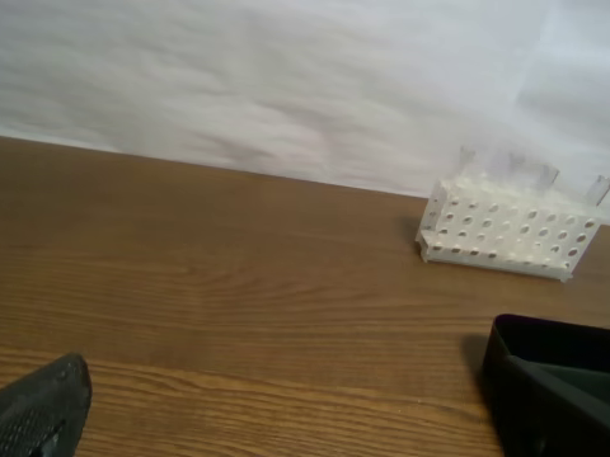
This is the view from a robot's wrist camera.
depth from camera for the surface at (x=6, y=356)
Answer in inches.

about 11.2 inches

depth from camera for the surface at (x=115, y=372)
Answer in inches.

about 11.4 inches

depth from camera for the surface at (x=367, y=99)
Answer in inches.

about 22.9 inches

